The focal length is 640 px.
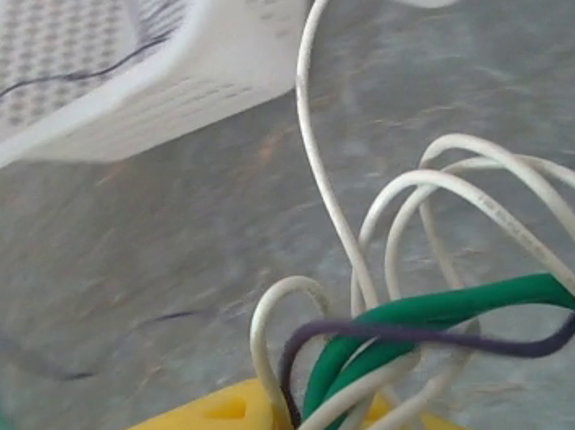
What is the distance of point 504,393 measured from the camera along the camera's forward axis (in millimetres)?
240

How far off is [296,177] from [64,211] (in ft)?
0.851

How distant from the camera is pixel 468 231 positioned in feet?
0.872

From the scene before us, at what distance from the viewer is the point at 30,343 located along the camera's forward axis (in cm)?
50.9

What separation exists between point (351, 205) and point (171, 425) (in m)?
0.241

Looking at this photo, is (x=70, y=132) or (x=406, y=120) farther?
(x=70, y=132)

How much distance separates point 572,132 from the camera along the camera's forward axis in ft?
0.796

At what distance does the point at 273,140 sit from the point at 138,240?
0.437 feet

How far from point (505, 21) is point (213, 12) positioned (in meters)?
0.129

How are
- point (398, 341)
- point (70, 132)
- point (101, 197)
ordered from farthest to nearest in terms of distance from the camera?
point (101, 197) > point (70, 132) > point (398, 341)

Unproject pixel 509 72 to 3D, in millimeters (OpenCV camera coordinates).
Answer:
(96, -62, 268)

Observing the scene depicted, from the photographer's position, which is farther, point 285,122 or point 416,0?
point 285,122

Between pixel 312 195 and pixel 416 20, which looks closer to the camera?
pixel 416 20

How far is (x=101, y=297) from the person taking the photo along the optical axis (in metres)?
0.451

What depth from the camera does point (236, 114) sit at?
0.394 meters

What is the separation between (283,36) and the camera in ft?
1.069

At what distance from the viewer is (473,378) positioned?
0.250 metres

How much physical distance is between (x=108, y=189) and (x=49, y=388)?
5.91 inches

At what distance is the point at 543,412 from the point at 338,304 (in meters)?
0.105

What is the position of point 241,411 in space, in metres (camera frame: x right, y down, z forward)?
(-0.006, 0.025, 0.082)

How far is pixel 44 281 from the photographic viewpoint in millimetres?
518

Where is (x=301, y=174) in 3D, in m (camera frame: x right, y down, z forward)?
(0.007, -0.022, 0.342)

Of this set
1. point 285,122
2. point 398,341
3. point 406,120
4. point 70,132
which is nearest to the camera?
point 398,341
